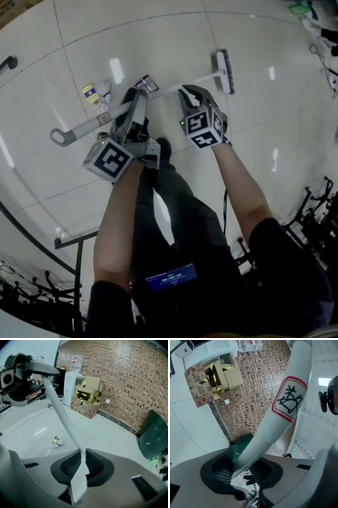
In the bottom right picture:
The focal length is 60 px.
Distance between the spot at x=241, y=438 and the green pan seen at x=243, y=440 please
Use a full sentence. Taking depth into account, the spot at x=241, y=438 and the green pan seen at x=243, y=440 are 0.093 m apart.
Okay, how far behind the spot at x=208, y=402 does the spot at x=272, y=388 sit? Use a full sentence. Relative to the camera, the spot at x=272, y=388 is deeper than the spot at x=208, y=402 by 0.603 m.
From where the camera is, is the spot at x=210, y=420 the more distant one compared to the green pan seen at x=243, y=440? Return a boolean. false
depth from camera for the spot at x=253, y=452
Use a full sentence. The camera is separated from the spot at x=253, y=452 by 0.069 m.
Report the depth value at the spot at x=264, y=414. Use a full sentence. Along the camera's viewing axis, the spot at x=264, y=414 is 1.435 m out.
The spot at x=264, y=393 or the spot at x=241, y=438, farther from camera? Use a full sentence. Of the pair the spot at x=264, y=393 and the spot at x=241, y=438, the one farther out is the spot at x=241, y=438.
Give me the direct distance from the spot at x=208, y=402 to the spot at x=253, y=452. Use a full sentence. distance from the spot at x=208, y=402 to the spot at x=253, y=452 is roughly 0.832 m
